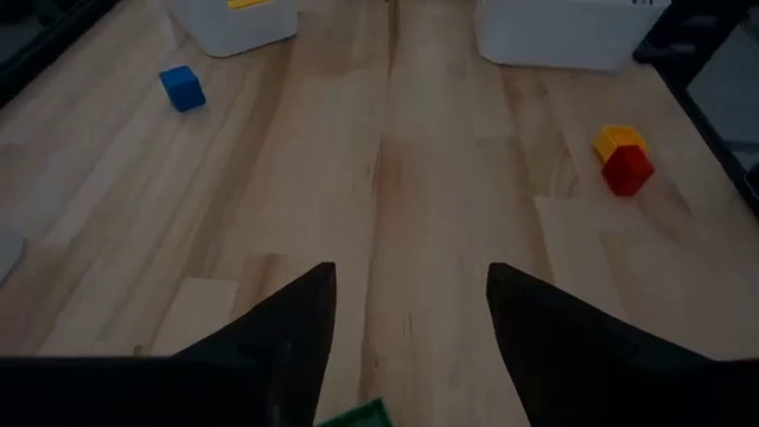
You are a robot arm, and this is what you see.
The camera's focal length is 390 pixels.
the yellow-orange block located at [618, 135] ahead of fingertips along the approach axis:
26 cm
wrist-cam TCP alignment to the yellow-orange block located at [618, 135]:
21 cm right; 1 cm up
